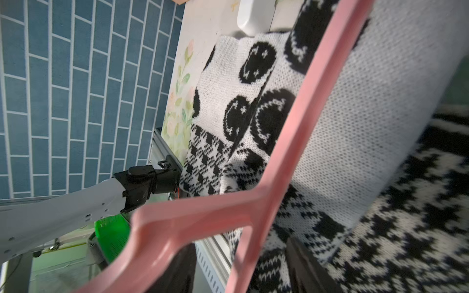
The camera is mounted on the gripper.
(1) Left/right offset of the scarf at [343, 122] with respect to the end effector?
A: left by 7.4 centimetres B: right by 7.4 centimetres
Solution: B
(2) How far must the end effector move forward until its tips are level with the scarf at [343, 122]?
A: 3.4 centimetres B: 5.1 centimetres
Solution: B
(3) Up-down offset from the TCP line to the scarf at [343, 122], per the wrist camera?
A: down by 5.3 centimetres B: up by 5.3 centimetres
Solution: B
